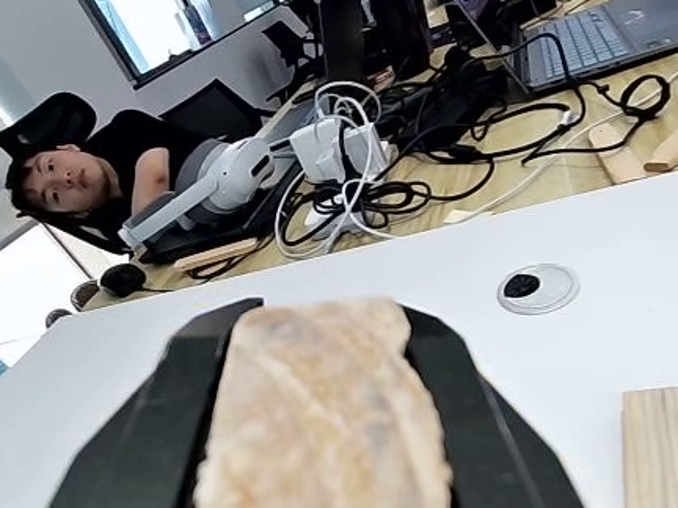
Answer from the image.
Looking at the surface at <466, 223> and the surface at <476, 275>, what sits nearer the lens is the surface at <476, 275>.
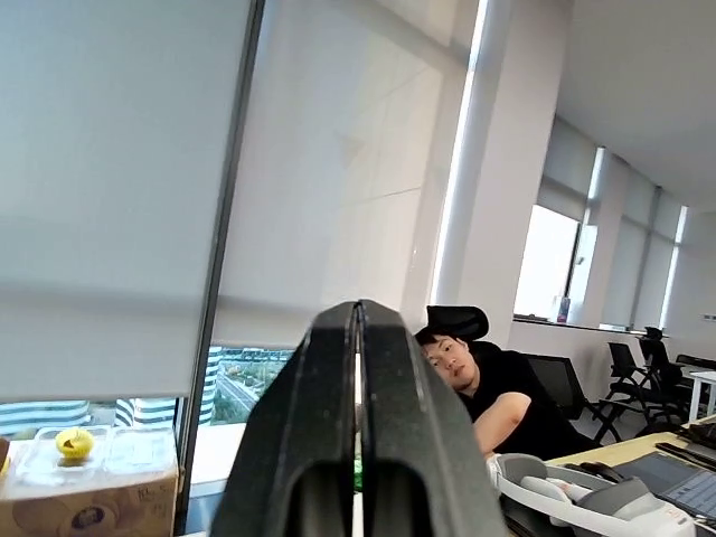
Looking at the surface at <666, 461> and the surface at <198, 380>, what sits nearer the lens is the surface at <666, 461>.
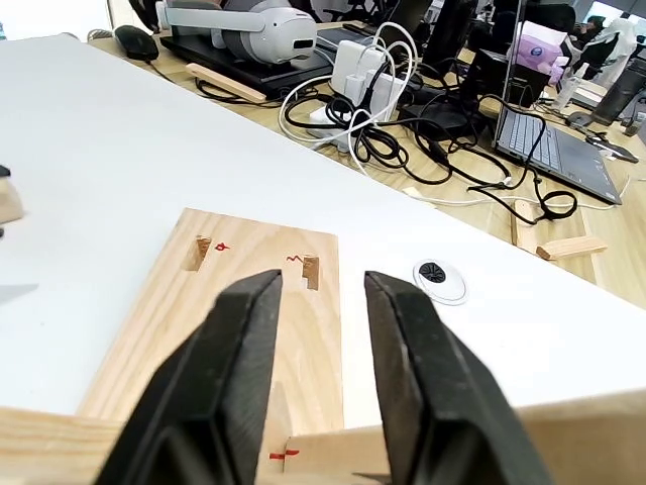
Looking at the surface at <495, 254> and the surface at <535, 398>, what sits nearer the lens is the surface at <535, 398>.
